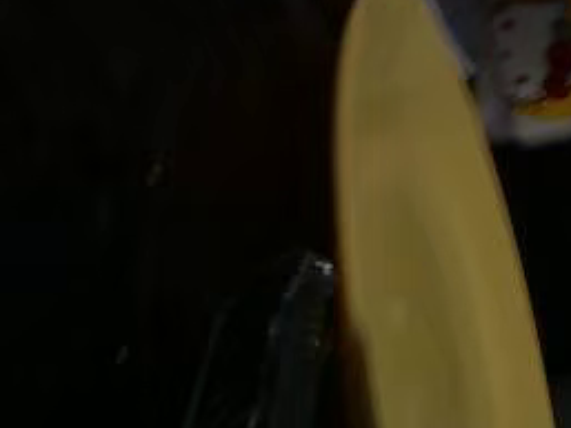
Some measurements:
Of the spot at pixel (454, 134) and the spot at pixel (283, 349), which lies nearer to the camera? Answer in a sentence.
That's the spot at pixel (283, 349).
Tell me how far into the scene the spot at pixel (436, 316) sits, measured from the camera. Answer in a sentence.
That's 10.5 inches.
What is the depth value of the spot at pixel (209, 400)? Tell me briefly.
Approximately 3.1 inches.
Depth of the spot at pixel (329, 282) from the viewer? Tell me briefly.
4.1 inches from the camera.
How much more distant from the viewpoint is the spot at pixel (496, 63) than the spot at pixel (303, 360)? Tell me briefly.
Just about 12.1 inches.
